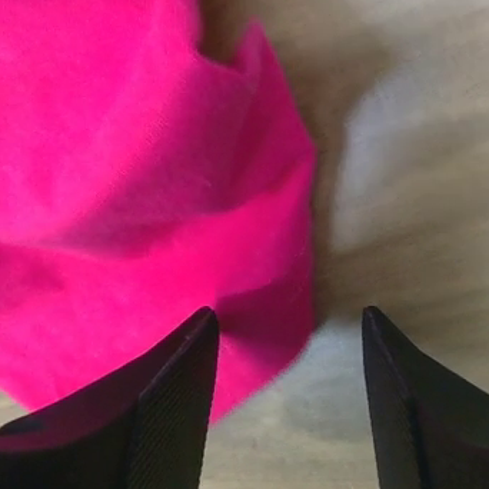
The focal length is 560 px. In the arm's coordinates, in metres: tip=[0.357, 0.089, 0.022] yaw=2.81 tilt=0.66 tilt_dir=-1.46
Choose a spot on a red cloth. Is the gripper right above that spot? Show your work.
Red cloth: pixel (69, 182)
Where the gripper would land: (288, 318)
Gap right in the image ≈ -0.043 m
Gap up in the image ≈ 0.040 m
Image right, in the arm's axes = (cos(yaw), sin(yaw)) = (cos(2.81), sin(2.81)) = (-0.946, 0.326)
Image up, in the arm's axes = (-sin(yaw), cos(yaw)) = (-0.326, -0.946)
Move = gap right × image right + gap up × image up = -0.043 × (-0.946, 0.326) + 0.040 × (-0.326, -0.946) = (0.028, -0.052) m
Goal = tip + move = (0.357, 0.089) + (0.028, -0.052) = (0.385, 0.037) m
Length of the move = √(0.028² + (-0.052)²) = 0.059 m
Lined up (within 0.02 m)? 0.059 ≥ 0.02, so no
